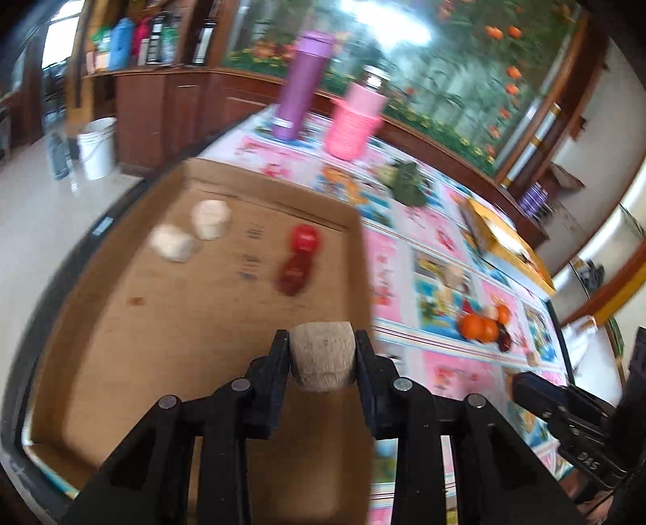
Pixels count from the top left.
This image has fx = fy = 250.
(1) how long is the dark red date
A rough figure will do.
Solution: 0.04m.
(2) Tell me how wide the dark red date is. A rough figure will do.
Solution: 0.02m.
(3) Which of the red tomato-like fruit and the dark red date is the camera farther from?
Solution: The red tomato-like fruit.
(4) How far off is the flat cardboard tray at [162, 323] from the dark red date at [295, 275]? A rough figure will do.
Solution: 0.11m.
